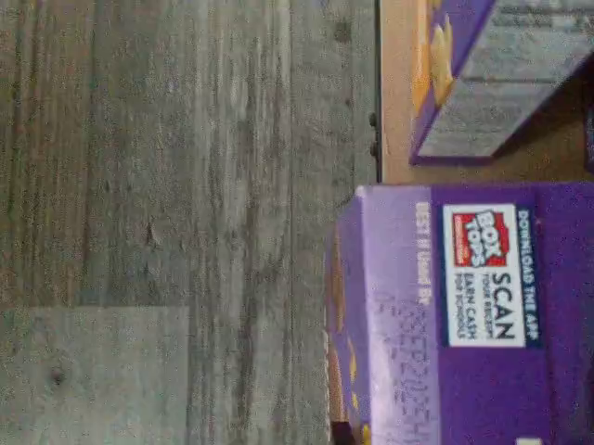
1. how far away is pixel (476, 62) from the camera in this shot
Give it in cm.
20.6 centimeters.
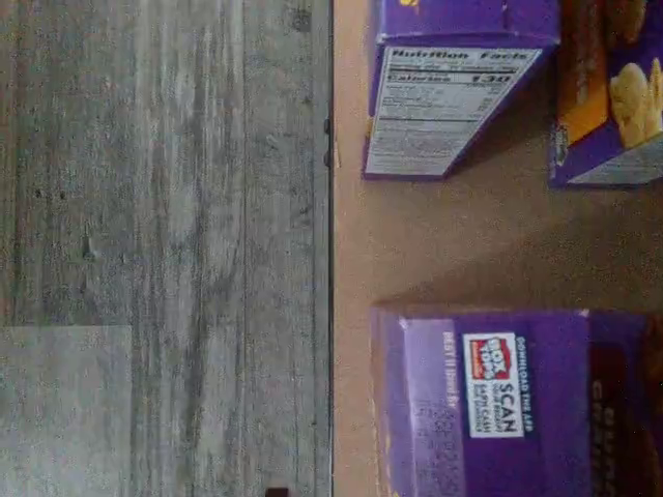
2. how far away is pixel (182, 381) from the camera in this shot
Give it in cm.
42.3 centimeters.
